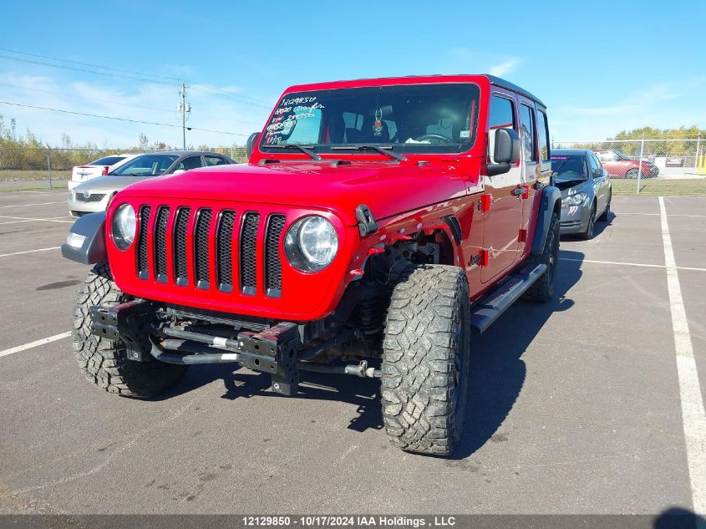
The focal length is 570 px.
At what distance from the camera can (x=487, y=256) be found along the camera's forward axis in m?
4.16

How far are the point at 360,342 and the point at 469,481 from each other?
909 mm

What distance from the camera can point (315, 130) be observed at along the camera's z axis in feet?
14.1

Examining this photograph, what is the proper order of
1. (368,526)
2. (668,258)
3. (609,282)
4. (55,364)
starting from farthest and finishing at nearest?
(668,258) > (609,282) > (55,364) > (368,526)

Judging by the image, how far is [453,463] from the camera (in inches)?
115

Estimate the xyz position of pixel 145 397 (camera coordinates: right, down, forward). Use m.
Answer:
(-1.32, 0.85, 3.63)

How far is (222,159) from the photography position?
11.6 meters

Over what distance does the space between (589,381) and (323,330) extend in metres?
2.21

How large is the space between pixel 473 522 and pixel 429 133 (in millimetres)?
2532

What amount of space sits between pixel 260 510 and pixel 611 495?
5.30ft

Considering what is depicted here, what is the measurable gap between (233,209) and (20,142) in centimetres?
4550

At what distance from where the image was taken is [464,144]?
3.88 m

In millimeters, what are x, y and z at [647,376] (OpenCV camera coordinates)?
(2104, 799, 4059)

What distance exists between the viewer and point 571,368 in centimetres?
421

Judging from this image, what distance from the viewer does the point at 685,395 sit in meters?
3.74

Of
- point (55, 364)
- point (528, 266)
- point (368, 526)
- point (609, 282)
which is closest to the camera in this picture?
point (368, 526)

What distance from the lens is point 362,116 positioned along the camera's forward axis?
4160 mm

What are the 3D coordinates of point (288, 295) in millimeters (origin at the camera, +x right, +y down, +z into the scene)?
(-297, 143, 2627)

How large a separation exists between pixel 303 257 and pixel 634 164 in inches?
1072

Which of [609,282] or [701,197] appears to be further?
[701,197]

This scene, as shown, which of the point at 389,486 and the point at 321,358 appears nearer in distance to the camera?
the point at 389,486

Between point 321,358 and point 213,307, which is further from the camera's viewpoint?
point 321,358

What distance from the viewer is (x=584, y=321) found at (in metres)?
5.46
